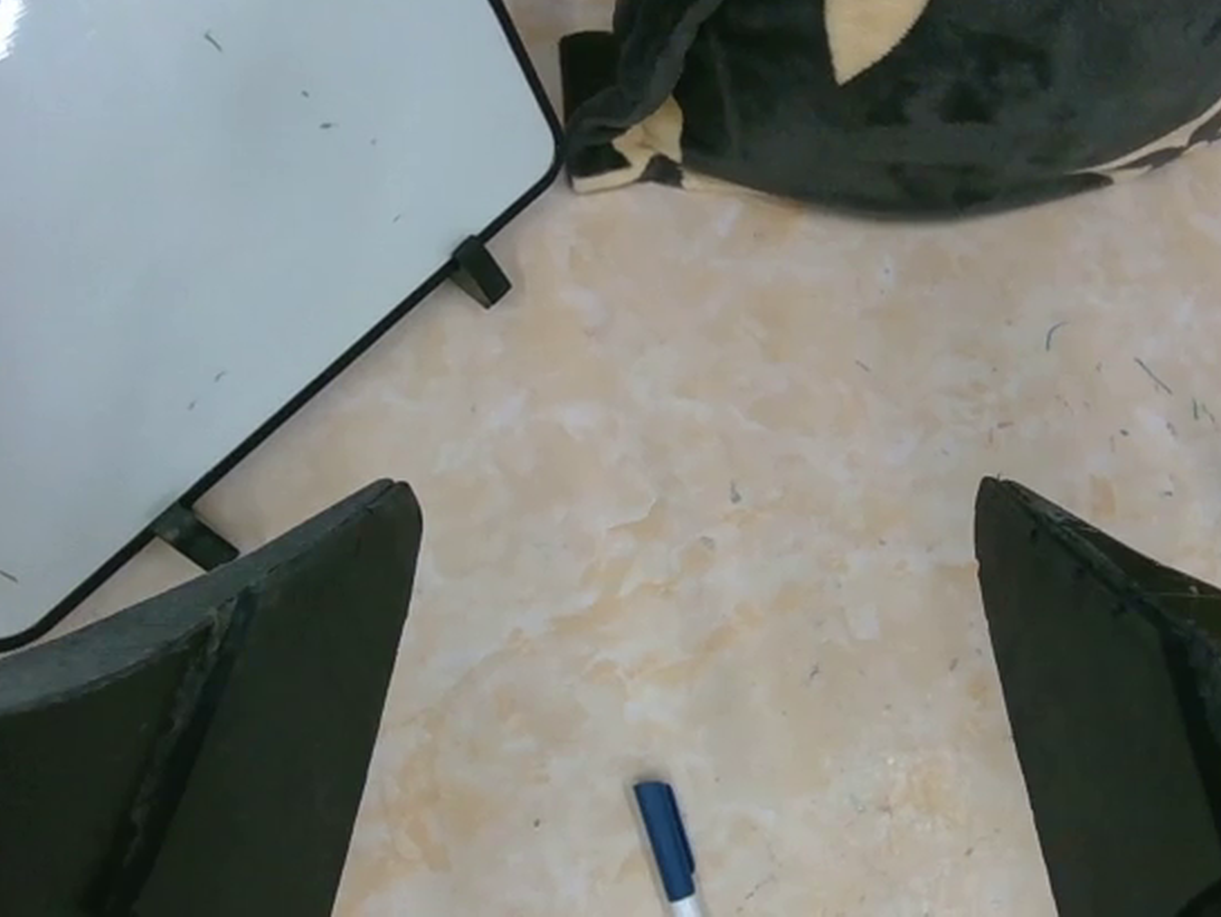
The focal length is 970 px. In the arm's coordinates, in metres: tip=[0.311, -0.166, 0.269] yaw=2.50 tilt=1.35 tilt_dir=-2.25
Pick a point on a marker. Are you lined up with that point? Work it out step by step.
Marker: at (654, 795)
Spot straight below the gripper: (598, 733)
Gap right in the picture: about 0.021 m
Gap up in the picture: about -0.022 m
Picture right, in the arm's axes = (cos(yaw), sin(yaw)) = (cos(2.50), sin(2.50)) = (-0.801, 0.598)
Picture up, in the arm's axes = (-sin(yaw), cos(yaw)) = (-0.598, -0.801)
Move = gap right * picture right + gap up * picture up = 0.021 * (-0.801, 0.598) + (-0.022) * (-0.598, -0.801) = (-0.004, 0.030) m
Target = tip + move = (0.311, -0.166) + (-0.004, 0.030) = (0.307, -0.136) m
Length of the move = sqrt((-0.004)^2 + 0.030^2) = 0.030 m
Lined up (within 0.02 m)? 0.030 >= 0.02, so no
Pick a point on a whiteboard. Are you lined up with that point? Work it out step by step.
Whiteboard: at (142, 117)
Spot straight below the gripper: (598, 733)
Gap right in the picture: about -0.162 m
Gap up in the picture: about 0.167 m
Picture right, in the arm's axes = (cos(yaw), sin(yaw)) = (cos(2.50), sin(2.50)) = (-0.801, 0.598)
Picture up, in the arm's axes = (-sin(yaw), cos(yaw)) = (-0.598, -0.801)
Move = gap right * picture right + gap up * picture up = -0.162 * (-0.801, 0.598) + 0.167 * (-0.598, -0.801) = (0.030, -0.231) m
Target = tip + move = (0.311, -0.166) + (0.030, -0.231) = (0.341, -0.397) m
Length of the move = sqrt(0.030^2 + (-0.231)^2) = 0.233 m
Lined up (within 0.02 m)? 0.233 >= 0.02, so no
